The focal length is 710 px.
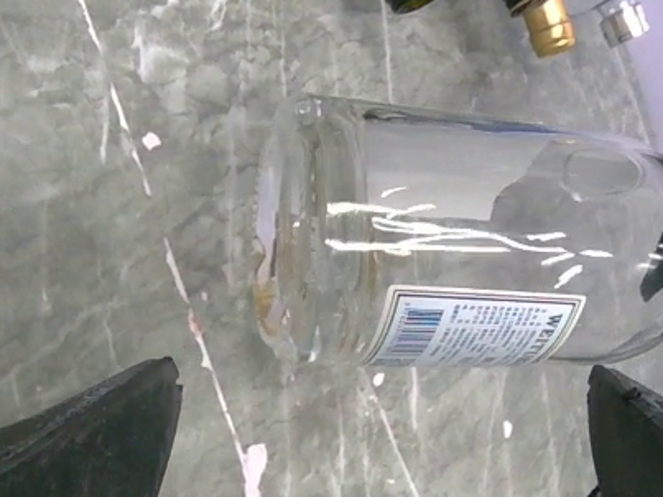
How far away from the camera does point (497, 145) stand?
223 millimetres

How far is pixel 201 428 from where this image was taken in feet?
0.84

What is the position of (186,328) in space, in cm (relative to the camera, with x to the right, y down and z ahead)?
(-5.2, 2.9, 26.4)

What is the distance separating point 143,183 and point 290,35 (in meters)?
0.12

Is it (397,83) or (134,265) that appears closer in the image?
(134,265)

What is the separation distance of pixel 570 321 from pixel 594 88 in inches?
17.74

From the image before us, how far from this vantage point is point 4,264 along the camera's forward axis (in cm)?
22.7

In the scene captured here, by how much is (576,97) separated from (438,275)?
43.0 cm

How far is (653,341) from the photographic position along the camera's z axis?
0.25 metres

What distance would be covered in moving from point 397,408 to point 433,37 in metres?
0.23

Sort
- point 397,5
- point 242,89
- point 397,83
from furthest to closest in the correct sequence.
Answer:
point 397,83 → point 397,5 → point 242,89

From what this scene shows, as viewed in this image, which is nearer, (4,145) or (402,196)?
(402,196)

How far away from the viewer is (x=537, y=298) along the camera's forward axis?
8.52 inches

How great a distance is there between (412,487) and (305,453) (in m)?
0.07

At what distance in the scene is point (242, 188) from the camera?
0.985 ft

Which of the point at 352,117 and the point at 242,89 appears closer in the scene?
the point at 352,117

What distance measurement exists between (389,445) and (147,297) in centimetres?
13.2

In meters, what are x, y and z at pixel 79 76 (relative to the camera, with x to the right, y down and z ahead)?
(-0.087, -0.060, 0.263)

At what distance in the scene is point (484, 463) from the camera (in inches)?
14.37

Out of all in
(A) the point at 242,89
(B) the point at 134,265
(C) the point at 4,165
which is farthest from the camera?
(A) the point at 242,89

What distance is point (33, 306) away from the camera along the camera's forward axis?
22.9 cm

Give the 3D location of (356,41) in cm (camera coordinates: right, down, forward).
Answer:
(1.4, -10.8, 38.1)

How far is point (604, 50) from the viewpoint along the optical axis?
654mm
